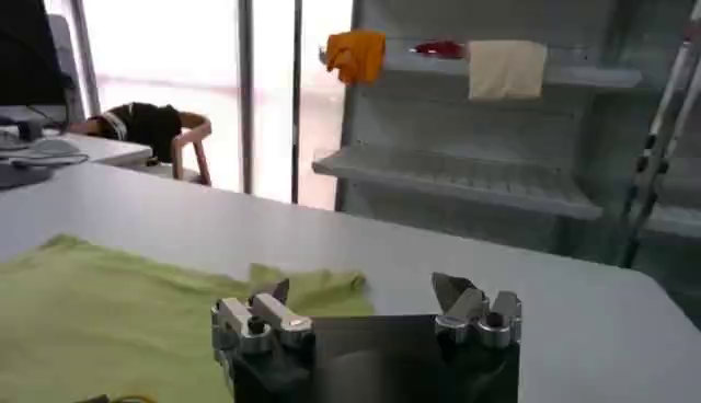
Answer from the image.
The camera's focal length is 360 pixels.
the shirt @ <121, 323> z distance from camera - 14.5 in
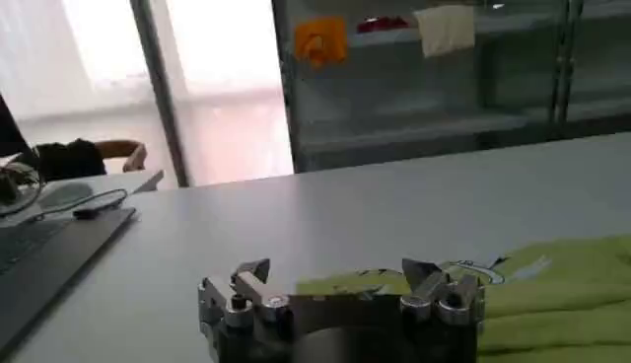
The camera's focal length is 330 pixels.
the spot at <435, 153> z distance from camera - 63.8 in
